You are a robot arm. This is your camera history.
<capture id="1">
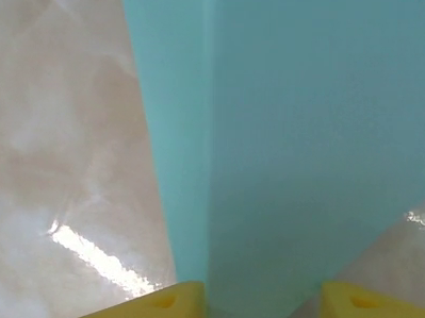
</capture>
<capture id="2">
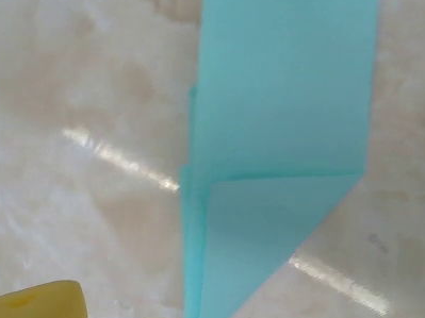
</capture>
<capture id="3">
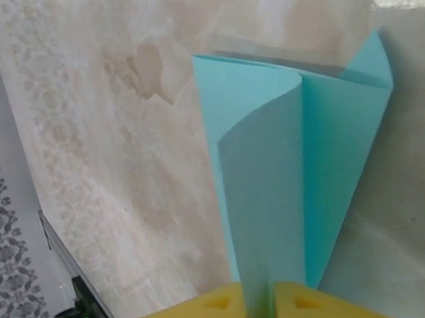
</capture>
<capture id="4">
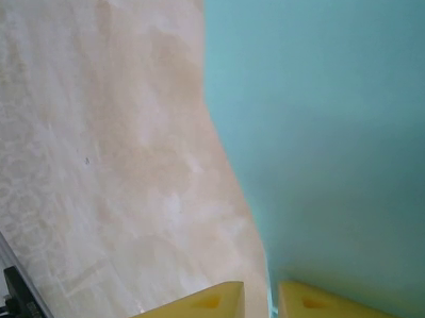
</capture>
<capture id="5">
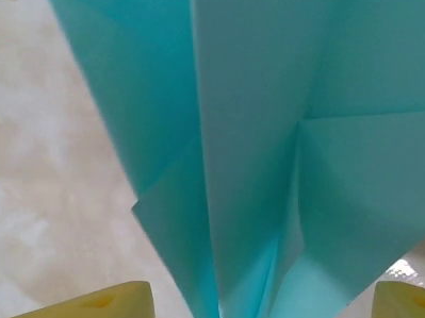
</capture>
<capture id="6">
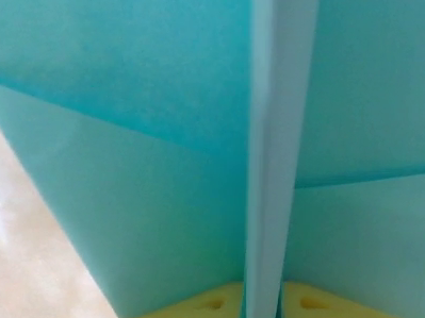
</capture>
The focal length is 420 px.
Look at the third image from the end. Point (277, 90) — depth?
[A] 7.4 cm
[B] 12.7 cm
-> A
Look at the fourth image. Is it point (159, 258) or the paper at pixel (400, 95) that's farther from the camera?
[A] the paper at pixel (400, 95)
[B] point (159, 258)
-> B
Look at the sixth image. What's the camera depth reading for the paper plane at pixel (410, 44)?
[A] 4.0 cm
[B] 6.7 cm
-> B
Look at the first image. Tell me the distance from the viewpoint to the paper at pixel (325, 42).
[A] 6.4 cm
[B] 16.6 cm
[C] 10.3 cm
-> C
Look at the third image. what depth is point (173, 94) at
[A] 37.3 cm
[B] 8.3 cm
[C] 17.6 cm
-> C
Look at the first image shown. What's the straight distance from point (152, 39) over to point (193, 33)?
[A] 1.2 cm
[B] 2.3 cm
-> A
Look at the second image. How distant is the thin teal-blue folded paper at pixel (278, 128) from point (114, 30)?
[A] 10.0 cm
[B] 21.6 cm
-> A
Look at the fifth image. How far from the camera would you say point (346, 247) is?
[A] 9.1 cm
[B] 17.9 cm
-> A
